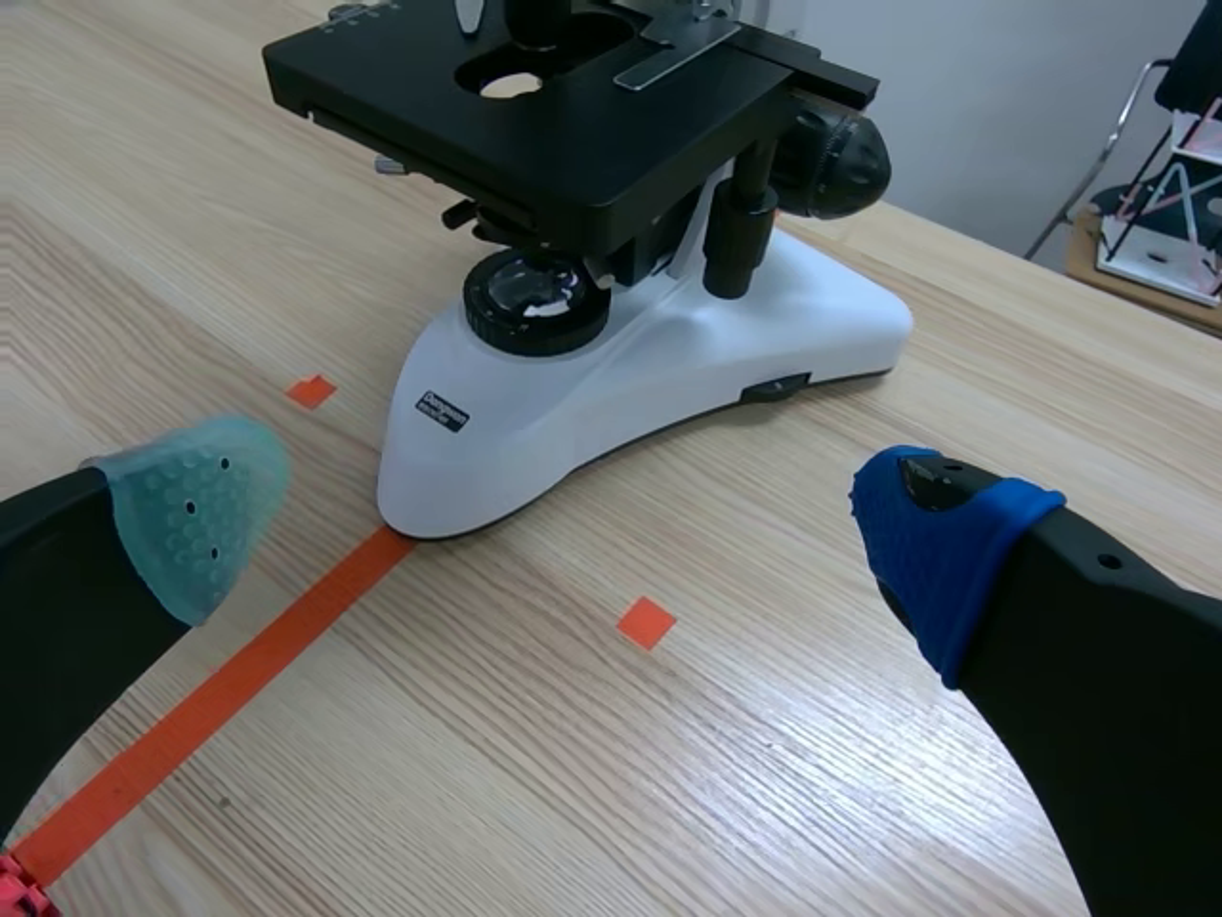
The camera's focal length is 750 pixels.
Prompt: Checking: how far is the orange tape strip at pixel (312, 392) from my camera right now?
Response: 39.7 cm

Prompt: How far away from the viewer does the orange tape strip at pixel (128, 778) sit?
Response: 27.2 cm

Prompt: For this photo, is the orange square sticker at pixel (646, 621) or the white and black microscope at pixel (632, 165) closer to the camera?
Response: The white and black microscope

